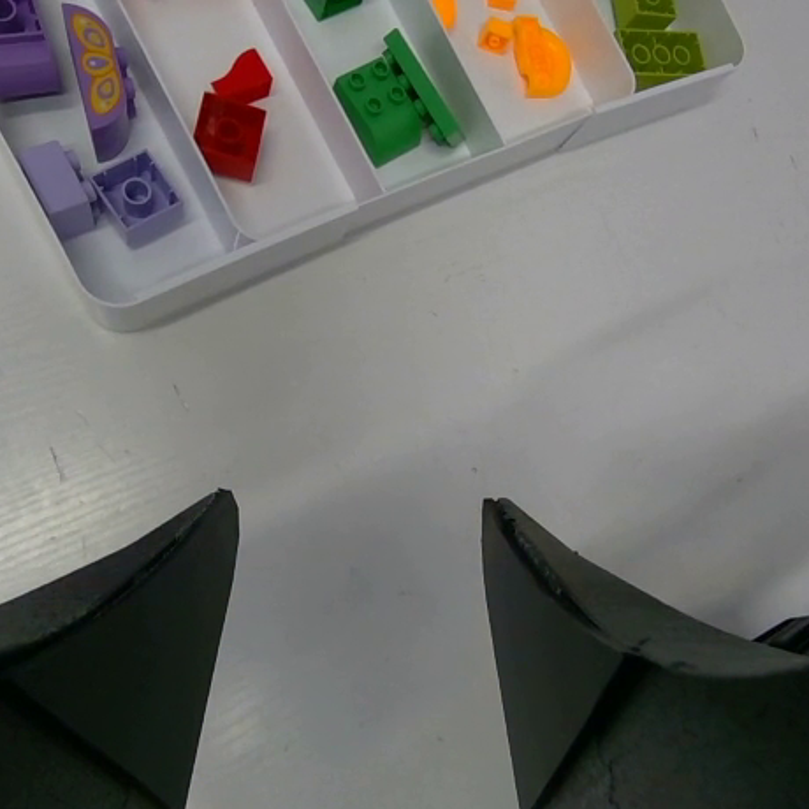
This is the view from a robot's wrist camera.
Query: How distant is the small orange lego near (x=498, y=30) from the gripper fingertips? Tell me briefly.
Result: Close to 37.9 centimetres.
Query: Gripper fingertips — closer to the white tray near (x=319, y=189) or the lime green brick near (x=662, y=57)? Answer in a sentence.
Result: The white tray is closer.
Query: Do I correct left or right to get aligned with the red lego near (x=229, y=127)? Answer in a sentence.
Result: It's left for the red lego near (x=229, y=127).
